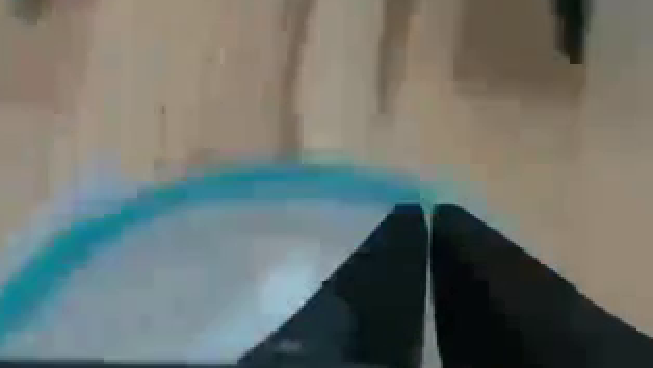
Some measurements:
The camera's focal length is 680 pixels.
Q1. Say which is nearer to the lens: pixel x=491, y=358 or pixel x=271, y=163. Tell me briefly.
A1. Depth-wise, of pixel x=491, y=358 and pixel x=271, y=163, the nearer is pixel x=491, y=358.

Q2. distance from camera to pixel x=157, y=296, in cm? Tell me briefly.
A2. Relative to the camera, pixel x=157, y=296 sits at a depth of 23.5 centimetres.

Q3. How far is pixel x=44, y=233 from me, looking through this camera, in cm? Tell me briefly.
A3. Pixel x=44, y=233 lies at roughly 23.7 centimetres from the camera.

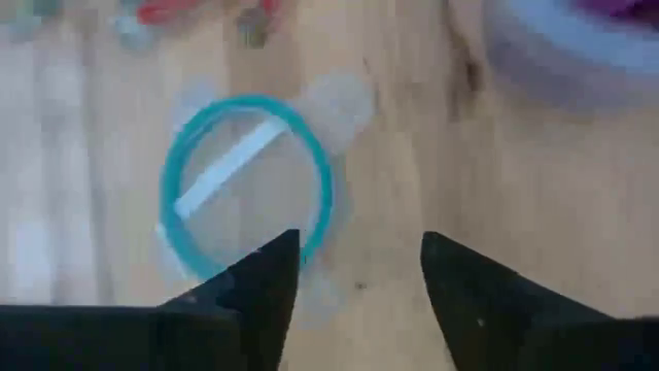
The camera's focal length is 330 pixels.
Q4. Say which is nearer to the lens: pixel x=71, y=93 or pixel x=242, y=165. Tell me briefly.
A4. Depth-wise, of pixel x=71, y=93 and pixel x=242, y=165, the nearer is pixel x=242, y=165.

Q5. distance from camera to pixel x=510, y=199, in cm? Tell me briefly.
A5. Relative to the camera, pixel x=510, y=199 sits at a depth of 15.0 centimetres.

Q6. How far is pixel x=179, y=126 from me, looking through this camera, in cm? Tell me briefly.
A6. Pixel x=179, y=126 lies at roughly 20.2 centimetres from the camera.

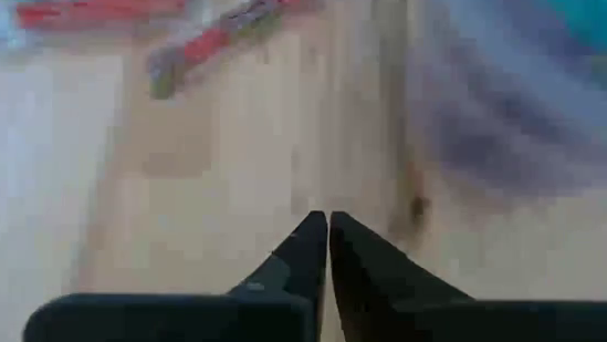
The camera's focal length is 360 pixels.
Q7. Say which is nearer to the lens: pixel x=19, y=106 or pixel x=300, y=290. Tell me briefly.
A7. Depth-wise, of pixel x=19, y=106 and pixel x=300, y=290, the nearer is pixel x=300, y=290.

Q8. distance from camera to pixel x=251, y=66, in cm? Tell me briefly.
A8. Relative to the camera, pixel x=251, y=66 sits at a depth of 19.4 centimetres.

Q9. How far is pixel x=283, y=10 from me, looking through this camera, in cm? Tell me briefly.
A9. Pixel x=283, y=10 lies at roughly 20.3 centimetres from the camera.

